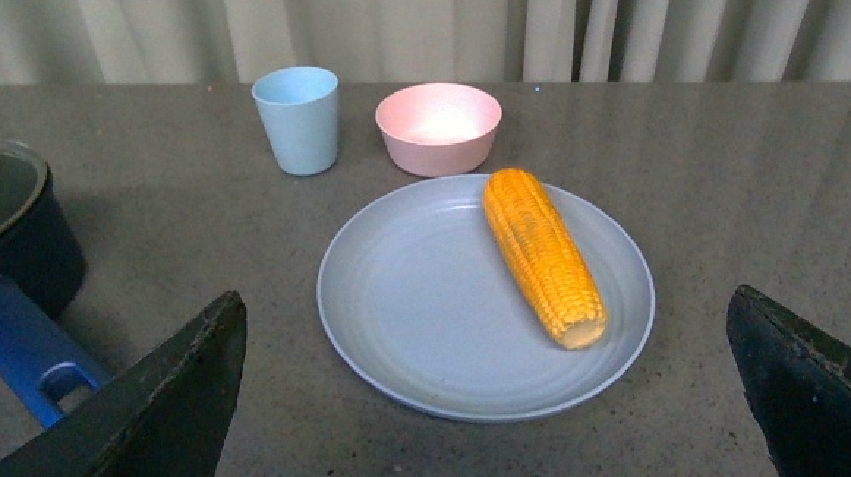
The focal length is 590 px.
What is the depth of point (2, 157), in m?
0.449
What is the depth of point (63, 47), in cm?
74.3
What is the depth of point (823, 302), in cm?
41.4
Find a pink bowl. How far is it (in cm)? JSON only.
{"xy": [438, 126], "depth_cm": 60.7}
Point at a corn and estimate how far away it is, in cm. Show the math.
Position in the image: (545, 261)
Endpoints: (512, 274), (573, 242)
Apparent size = sqrt((573 - 512)^2 + (274 - 242)^2) = 69 px
True size: about 4.7 cm
Depth = focal length * true size / apparent size = 590 * 4.7 / 69 = 40.2 cm
